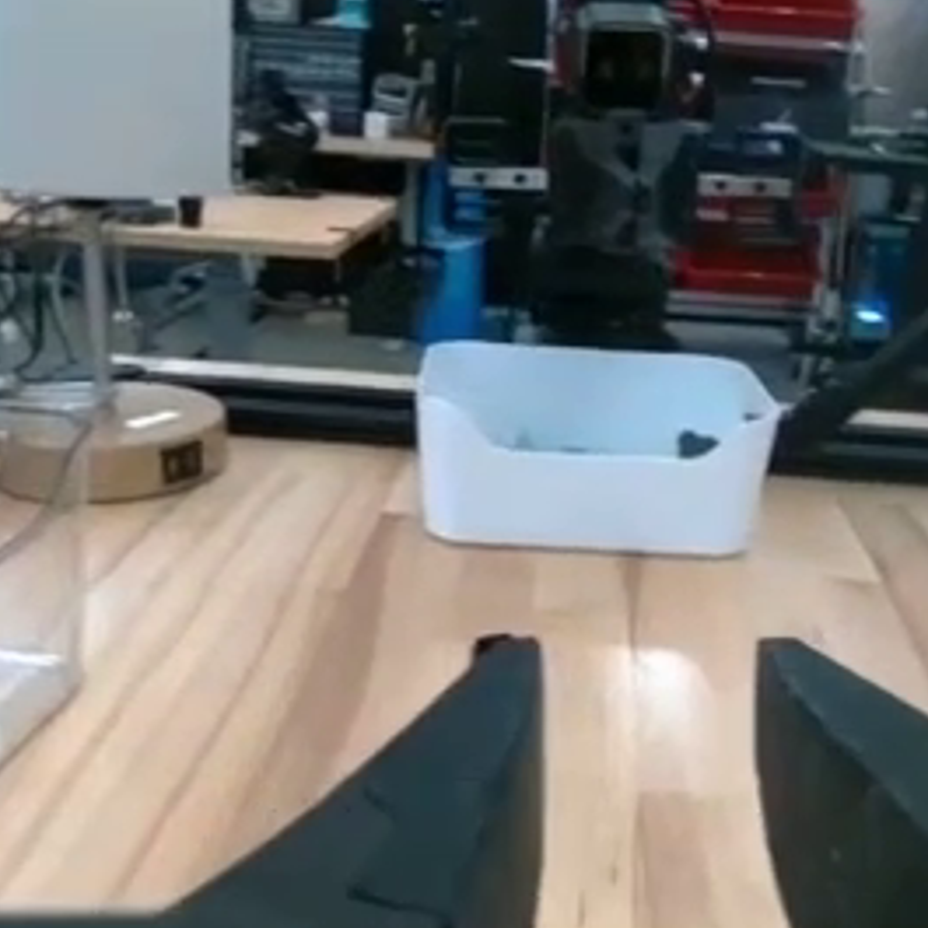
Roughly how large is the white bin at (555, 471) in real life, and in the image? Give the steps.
Real span ≈ 18.4 cm
Edges: (423, 440), (769, 460)
Span in pixels = √((769 - 423)² + (460 - 440)²) = 347 px
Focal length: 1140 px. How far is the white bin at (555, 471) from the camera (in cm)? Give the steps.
Distance = focal length · real span / span in pixels = 1140 · 18.4 / 347 = 60.4 cm
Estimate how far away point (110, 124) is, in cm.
57.3
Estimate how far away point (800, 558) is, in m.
0.63
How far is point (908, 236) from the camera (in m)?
4.10
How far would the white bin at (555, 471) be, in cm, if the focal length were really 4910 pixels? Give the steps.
Distance = focal length · real span / span in pixels = 4910 · 18.4 / 347 = 260.4 cm
